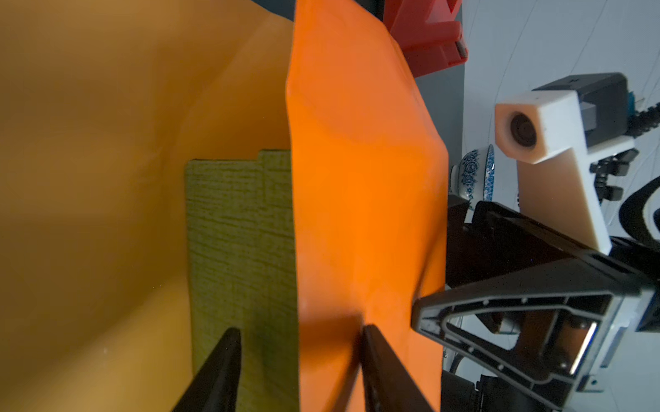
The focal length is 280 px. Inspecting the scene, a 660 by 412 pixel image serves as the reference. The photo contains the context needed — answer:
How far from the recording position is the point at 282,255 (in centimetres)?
7.8

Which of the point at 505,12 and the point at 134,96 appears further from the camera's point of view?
the point at 505,12

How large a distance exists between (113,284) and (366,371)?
90 mm

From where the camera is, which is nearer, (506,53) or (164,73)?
(164,73)

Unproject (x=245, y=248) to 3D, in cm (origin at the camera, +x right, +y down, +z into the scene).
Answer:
(-2.8, 1.3, 8.9)

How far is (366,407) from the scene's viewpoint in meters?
0.08

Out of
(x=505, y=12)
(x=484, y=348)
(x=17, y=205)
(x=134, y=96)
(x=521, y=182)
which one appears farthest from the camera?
(x=505, y=12)

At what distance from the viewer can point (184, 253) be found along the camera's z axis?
0.377ft

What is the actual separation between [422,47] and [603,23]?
0.50m

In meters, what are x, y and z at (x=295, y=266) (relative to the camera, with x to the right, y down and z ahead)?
(-0.010, 0.015, 0.074)

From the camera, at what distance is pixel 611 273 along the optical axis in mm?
143

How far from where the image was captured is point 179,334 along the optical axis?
11.7 centimetres

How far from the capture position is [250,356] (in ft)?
0.29

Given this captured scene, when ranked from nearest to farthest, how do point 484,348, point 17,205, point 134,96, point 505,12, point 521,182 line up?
point 17,205
point 134,96
point 484,348
point 521,182
point 505,12

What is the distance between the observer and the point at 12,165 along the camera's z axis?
6.9 cm

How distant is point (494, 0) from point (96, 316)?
0.75 metres

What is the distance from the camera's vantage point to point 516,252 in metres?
0.19

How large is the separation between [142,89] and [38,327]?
0.08 metres

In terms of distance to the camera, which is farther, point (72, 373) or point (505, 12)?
point (505, 12)

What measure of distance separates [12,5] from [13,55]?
0.041ft

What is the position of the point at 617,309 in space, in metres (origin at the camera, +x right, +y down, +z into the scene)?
(0.122, 0.041, 0.138)

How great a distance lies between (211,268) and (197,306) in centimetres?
2.2

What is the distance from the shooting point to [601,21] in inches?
20.03
